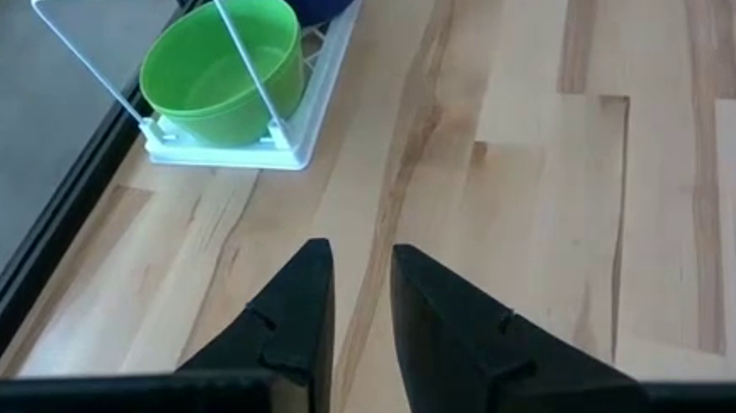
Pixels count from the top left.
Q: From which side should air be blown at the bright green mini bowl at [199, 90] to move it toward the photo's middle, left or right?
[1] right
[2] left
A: 2
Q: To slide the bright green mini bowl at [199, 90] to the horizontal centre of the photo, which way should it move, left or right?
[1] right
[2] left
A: 1
